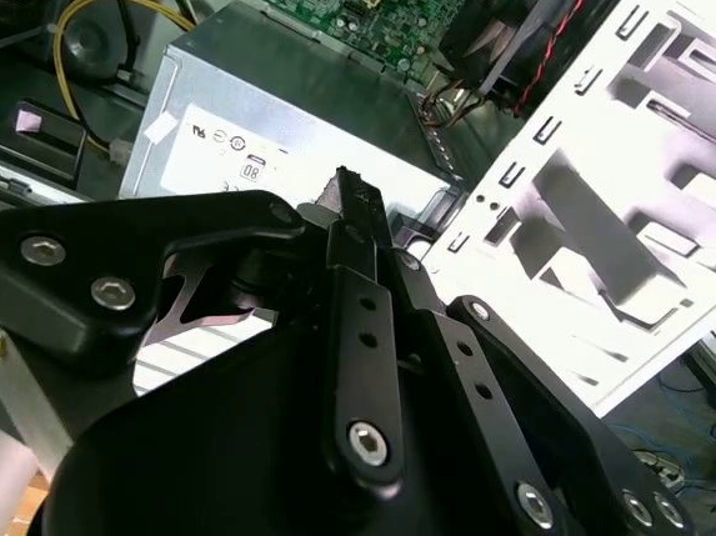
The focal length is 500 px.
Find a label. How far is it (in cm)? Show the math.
Position in the image: (218, 155)
Opposite edges: (174, 145), (284, 185)
Span in the image = sqrt((284 - 174)^2 + (185 - 145)^2) = 117 px
Physical span ≈ 5.1 cm
Distance = focal length * physical span / span in the image = 500 * 5.1 / 117 = 21.8 cm
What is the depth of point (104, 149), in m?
0.285
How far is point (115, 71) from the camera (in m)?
0.350
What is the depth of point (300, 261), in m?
0.113
